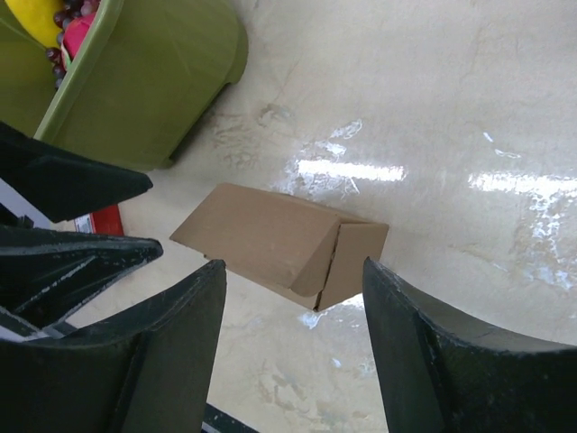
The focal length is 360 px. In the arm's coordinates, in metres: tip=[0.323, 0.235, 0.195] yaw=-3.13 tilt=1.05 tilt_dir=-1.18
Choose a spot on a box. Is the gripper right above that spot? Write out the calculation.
Box: pixel (303, 248)
Where the gripper would land: (409, 253)
Gap right in the image ≈ -0.029 m
Gap up in the image ≈ 0.005 m
Image right, in the arm's axes = (cos(yaw), sin(yaw)) = (cos(-3.13), sin(-3.13)) = (-1.000, -0.012)
Image up, in the arm's axes = (-sin(yaw), cos(yaw)) = (0.012, -1.000)
Move = gap right × image right + gap up × image up = -0.029 × (-1.000, -0.012) + 0.005 × (0.012, -1.000) = (0.029, -0.005) m
Target = tip + move = (0.323, 0.235) + (0.029, -0.005) = (0.352, 0.230) m
Length of the move = √(0.029² + (-0.005)²) = 0.029 m
Lined up (within 0.02 m)? 0.029 ≥ 0.02, so no
